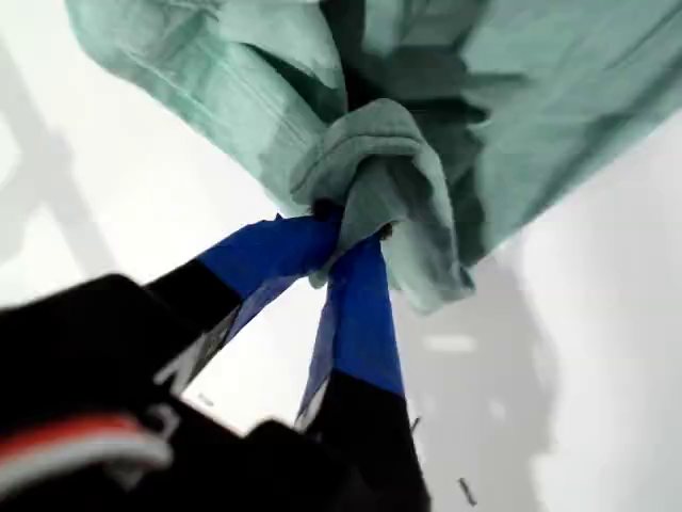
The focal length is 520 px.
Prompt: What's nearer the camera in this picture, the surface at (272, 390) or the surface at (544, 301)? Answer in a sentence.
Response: The nearer to the camera, of the surface at (272, 390) and the surface at (544, 301), is the surface at (544, 301).

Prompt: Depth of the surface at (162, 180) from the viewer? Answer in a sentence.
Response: The distance between the lens and the surface at (162, 180) is 28.2 cm.

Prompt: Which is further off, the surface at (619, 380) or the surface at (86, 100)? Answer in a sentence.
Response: Out of the surface at (619, 380) and the surface at (86, 100), the one further from the camera is the surface at (86, 100).

